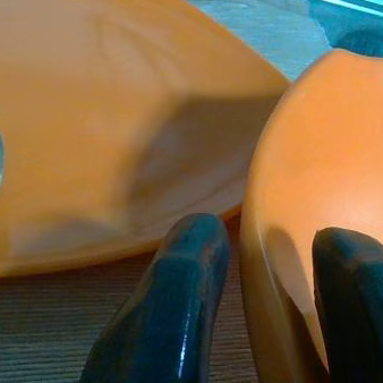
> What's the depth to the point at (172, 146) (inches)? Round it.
7 inches
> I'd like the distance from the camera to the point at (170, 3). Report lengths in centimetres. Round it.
27 centimetres
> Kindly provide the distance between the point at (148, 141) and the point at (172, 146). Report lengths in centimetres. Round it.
1 centimetre
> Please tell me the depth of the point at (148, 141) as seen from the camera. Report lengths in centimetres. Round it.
19 centimetres
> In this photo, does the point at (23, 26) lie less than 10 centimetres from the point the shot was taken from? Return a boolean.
False
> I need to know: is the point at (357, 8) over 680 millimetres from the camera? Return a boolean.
False
